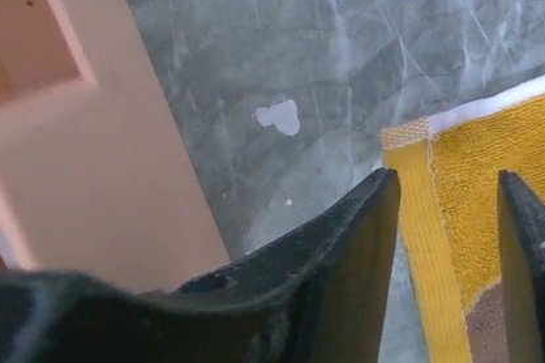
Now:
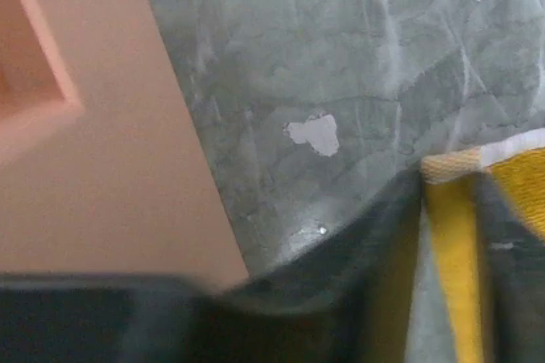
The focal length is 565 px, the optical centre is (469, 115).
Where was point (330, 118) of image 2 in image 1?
[291, 102]
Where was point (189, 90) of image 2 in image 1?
[167, 84]
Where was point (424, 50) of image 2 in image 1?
[368, 40]
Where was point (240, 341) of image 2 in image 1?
on the gripper
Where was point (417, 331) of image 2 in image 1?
on the gripper
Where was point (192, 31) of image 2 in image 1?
[168, 33]
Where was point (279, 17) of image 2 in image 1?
[244, 18]
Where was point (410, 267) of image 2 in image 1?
on the gripper
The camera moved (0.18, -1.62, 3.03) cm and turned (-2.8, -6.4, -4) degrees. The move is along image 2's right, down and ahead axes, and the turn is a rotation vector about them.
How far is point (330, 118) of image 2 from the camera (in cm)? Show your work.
In image 1: (291, 102)
Lens distortion: small
Corrected for the turn = (291, 102) rotated by (2.8, 6.4, 4) degrees = (360, 65)
Shift in y = 65 − 118 = -53 px
Pixels from centre = 65 − 115 = -50 px
Depth = (focal length × move down − pixels from centre × move ahead) ÷ shift = (565 × (-1.62) − (-50) × 3.03) ÷ (-53) = (-915.3 − (-151.5)) ÷ (-53) = -763.8 ÷ (-53) = 14.4 cm
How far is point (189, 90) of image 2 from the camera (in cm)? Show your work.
In image 1: (167, 84)
Lens distortion: small
Corrected for the turn = (167, 84) rotated by (2.8, 6.4, 4) degrees = (246, 41)
Shift in x = 246 − 189 = 57 px
Pixels from centre = 246 − 469 = -223 px
Depth = (focal length × move right − pixels from centre × move ahead) ÷ shift = (565 × 0.18 − (-223) × 3.03) ÷ 57 = (101.7 − (-675.69)) ÷ 57 = 777.39 ÷ 57 = 13.6 cm
